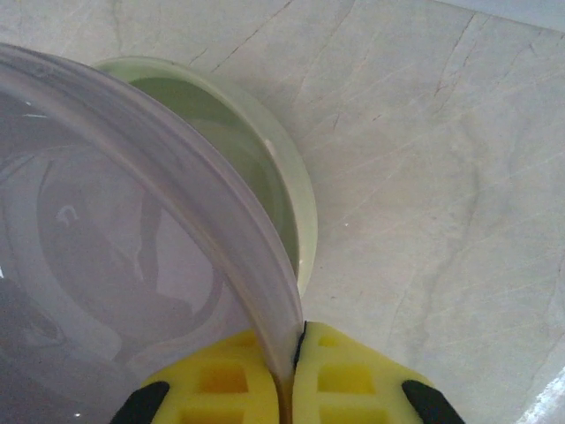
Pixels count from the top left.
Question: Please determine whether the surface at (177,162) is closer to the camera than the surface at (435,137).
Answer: yes

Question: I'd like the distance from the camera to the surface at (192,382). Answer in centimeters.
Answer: 6.3

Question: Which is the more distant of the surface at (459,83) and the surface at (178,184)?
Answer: surface at (459,83)

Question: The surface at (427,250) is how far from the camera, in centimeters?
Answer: 18.7

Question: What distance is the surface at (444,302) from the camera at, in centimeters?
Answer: 19.2

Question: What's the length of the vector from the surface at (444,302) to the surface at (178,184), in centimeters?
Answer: 17.8

